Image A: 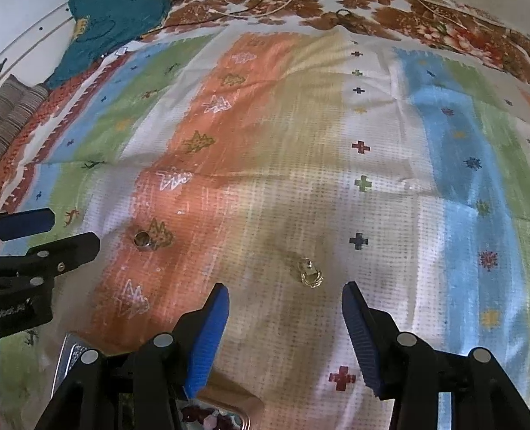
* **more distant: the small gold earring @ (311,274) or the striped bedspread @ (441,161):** striped bedspread
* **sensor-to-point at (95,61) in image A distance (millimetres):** 560
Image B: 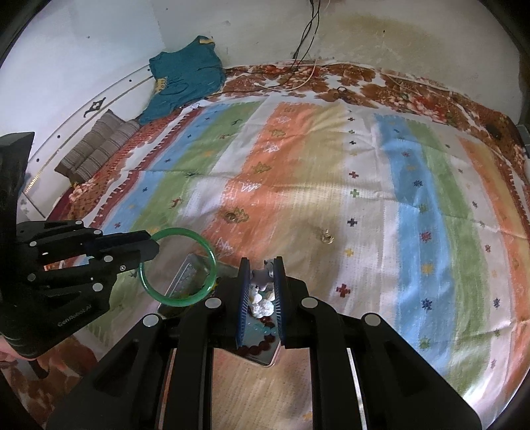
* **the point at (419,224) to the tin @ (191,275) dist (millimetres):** 372
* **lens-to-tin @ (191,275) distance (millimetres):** 247
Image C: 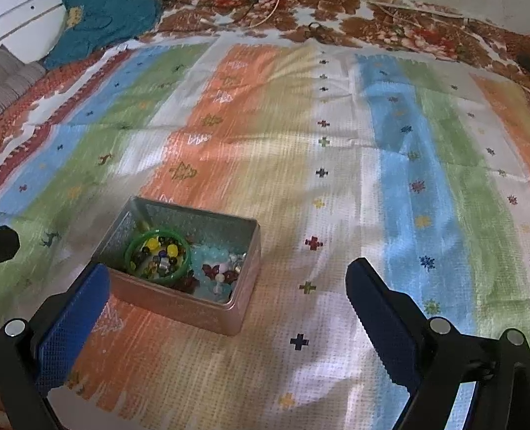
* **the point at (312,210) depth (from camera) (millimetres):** 369
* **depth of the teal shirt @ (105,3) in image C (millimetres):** 786
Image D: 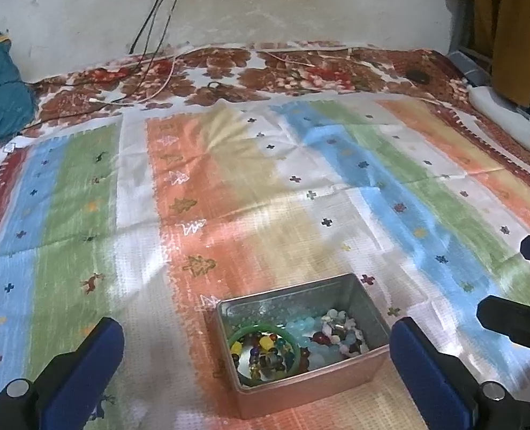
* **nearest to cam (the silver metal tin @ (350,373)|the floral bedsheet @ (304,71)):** silver metal tin
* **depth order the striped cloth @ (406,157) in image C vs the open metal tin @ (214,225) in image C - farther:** striped cloth
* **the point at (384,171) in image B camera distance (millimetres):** 361
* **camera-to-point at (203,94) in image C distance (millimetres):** 545
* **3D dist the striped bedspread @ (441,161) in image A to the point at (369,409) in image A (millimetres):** 264
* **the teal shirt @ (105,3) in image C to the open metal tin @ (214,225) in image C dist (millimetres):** 1043
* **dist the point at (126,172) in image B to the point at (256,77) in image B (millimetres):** 687
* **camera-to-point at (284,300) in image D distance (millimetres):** 312
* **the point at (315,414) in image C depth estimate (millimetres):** 217
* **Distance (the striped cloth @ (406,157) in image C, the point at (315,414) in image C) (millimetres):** 368
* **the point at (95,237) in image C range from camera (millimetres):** 334
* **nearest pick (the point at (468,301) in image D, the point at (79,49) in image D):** point at (468,301) in image D
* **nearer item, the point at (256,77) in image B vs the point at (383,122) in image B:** point at (383,122) in image B
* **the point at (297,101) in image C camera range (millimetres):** 518
